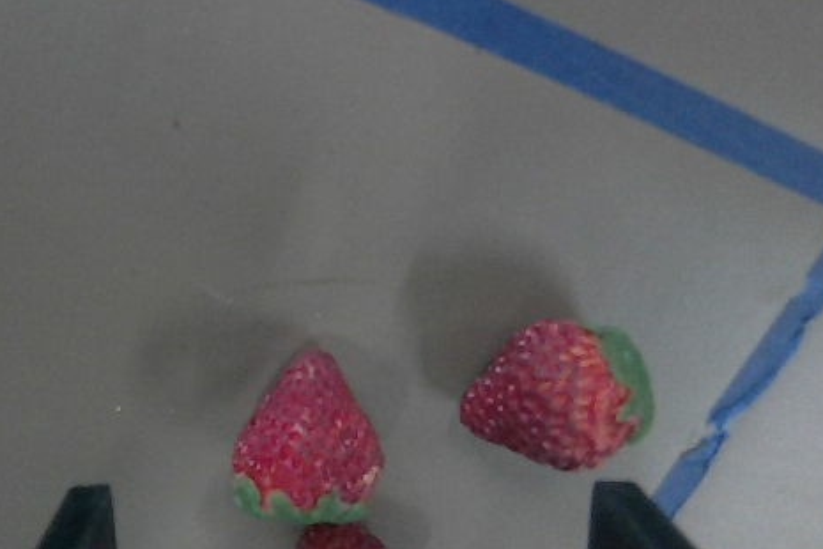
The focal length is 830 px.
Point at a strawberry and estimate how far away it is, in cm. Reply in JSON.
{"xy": [565, 397], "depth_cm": 16.6}
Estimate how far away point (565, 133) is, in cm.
17.0
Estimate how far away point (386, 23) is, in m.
0.16
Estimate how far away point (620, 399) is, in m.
0.17
